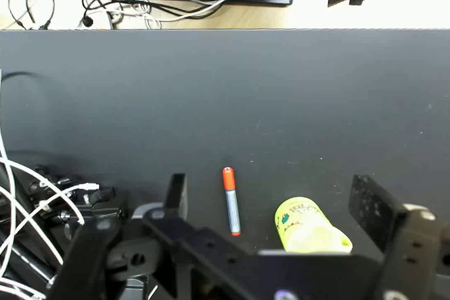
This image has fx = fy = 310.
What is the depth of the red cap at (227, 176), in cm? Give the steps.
Actual size ~ 4.1 cm
Edge pixels: (227, 167), (229, 190)
Size in pixels = sqrt((229 - 227)**2 + (190 - 167)**2) = 23 px
Depth = focal length * actual size / size in pixels = 310 * 4.1 / 23 = 55.3 cm
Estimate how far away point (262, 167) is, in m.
0.534
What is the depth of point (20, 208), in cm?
43.9
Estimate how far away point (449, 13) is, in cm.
113.9
